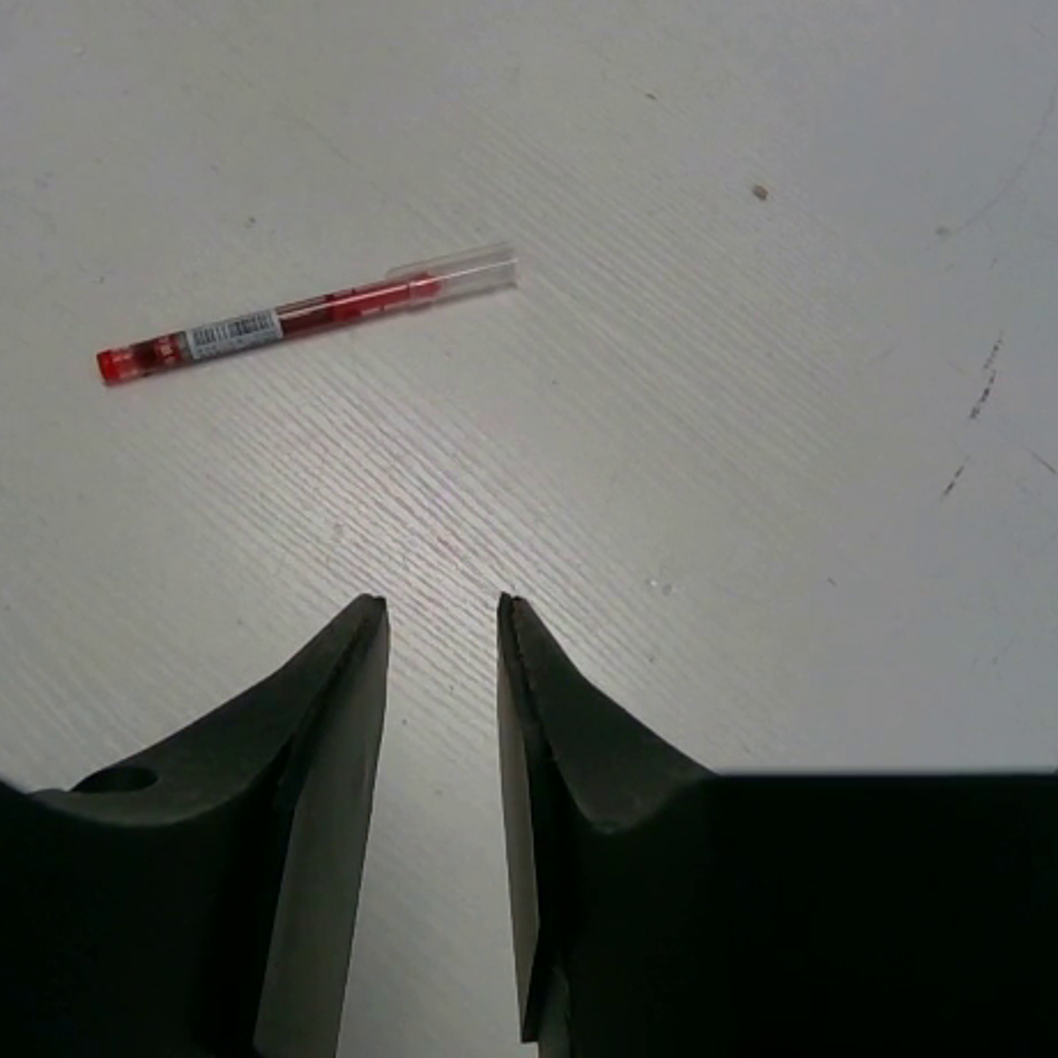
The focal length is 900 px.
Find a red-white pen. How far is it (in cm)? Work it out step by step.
Position in the image: (481, 270)
Endpoints: (99, 365), (516, 261)
Apparent span = √((516 − 99)² + (365 − 261)²) = 430 px
Actual span ≈ 14.3 cm
Depth = focal length × actual span ÷ apparent span = 900 × 14.3 ÷ 430 = 29.9 cm
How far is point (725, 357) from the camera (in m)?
0.318
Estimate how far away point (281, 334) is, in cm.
29.4
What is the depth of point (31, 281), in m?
0.293
